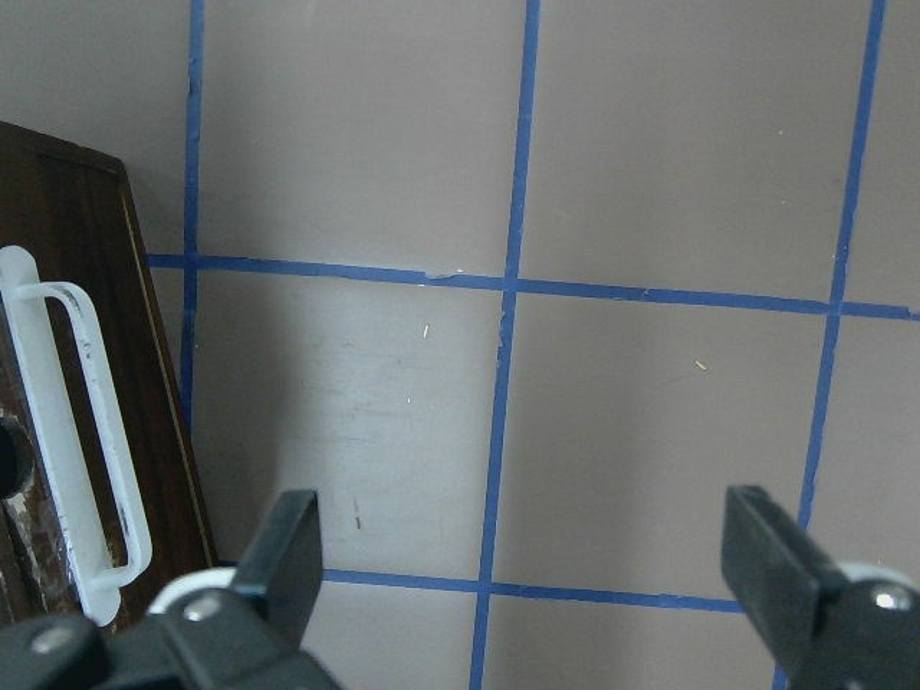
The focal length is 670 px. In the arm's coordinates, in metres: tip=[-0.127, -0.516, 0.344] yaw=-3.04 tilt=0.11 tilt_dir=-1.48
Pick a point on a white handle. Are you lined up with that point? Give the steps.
White handle: pixel (97, 581)
Going straight down, the gripper lands at: (497, 350)
Offset right in the image ≈ -0.213 m
Offset up in the image ≈ -0.101 m
Image right, in the arm's axes = (cos(yaw), sin(yaw)) = (cos(-3.04), sin(-3.04)) = (-0.995, -0.101)
Image up, in the arm's axes = (-sin(yaw), cos(yaw)) = (0.101, -0.995)
Move = offset right × image right + offset up × image up = -0.213 × (-0.995, -0.101) + (-0.101) × (0.101, -0.995) = (0.202, 0.122) m
Target = tip + move = (-0.127, -0.516) + (0.202, 0.122) = (0.075, -0.394) m
Distance to move = √(0.202² + 0.122²) = 0.236 m
Lined up (within 0.02 m)? 0.236 ≥ 0.02, so no
